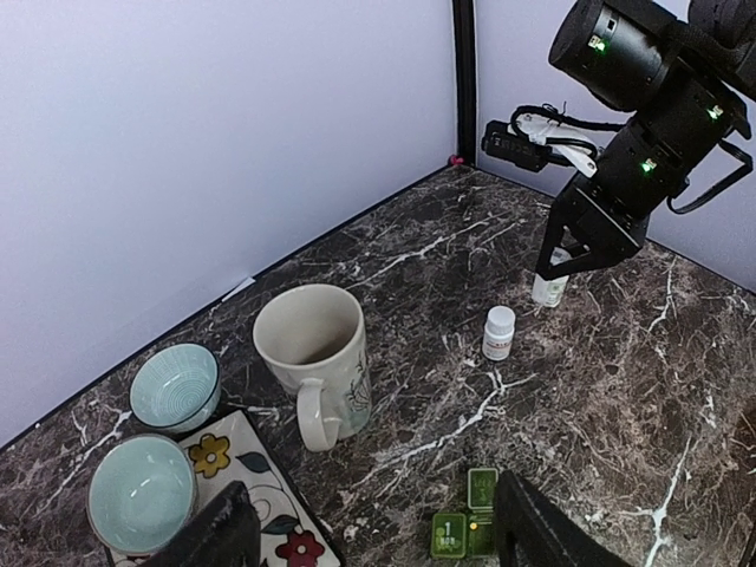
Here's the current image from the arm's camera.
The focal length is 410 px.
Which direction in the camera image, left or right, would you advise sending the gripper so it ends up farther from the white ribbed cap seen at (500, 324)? left
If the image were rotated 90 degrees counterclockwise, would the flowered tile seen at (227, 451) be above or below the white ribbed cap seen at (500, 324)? below
